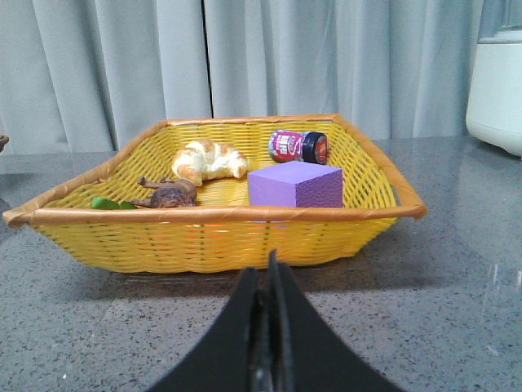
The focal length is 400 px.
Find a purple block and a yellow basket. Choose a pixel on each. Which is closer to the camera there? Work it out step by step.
Purple block: pixel (295, 184), depth ≈ 30.7 cm
Yellow basket: pixel (221, 233), depth ≈ 27.9 cm
Depths: 27.9 < 30.7
Closer to the camera: yellow basket
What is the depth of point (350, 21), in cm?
69.4
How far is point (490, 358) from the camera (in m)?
0.23
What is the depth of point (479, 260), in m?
0.34
